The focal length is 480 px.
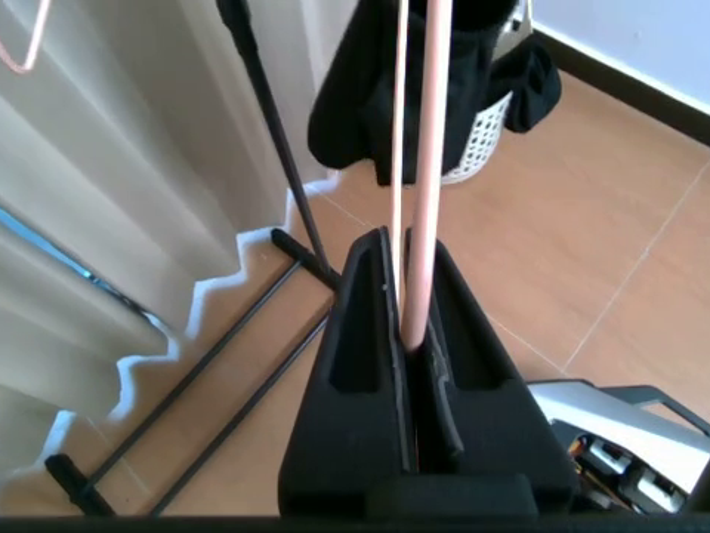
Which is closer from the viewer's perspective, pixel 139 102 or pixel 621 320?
pixel 139 102

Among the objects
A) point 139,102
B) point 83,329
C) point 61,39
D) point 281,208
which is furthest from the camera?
point 281,208

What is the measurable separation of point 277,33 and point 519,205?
30.52 inches

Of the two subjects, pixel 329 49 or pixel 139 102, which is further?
pixel 329 49

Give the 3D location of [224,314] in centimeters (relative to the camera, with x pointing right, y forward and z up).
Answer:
(-34.4, 127.7, -12.7)

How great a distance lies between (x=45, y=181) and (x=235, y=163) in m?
0.395

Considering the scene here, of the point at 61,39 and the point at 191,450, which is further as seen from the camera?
the point at 191,450

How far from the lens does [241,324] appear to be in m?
1.252

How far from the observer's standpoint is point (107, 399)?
1166 millimetres

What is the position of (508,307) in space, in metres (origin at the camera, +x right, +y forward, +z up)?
(0.381, 1.199, -0.101)

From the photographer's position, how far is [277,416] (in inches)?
45.01

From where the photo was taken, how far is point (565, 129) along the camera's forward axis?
1423 millimetres

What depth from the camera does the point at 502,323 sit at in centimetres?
117.9

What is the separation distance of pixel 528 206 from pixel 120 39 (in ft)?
3.391

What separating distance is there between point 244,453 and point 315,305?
391mm

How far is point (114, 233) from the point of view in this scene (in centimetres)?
92.7

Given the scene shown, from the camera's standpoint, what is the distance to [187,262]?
1.177 meters

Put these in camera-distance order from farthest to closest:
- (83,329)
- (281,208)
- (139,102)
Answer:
(281,208) > (83,329) > (139,102)

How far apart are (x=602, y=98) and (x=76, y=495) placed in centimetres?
177.4

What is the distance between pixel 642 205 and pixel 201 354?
4.036 ft

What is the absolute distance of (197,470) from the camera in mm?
1106

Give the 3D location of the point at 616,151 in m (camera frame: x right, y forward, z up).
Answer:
(0.748, 1.369, 0.329)

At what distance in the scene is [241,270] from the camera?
1.328 metres
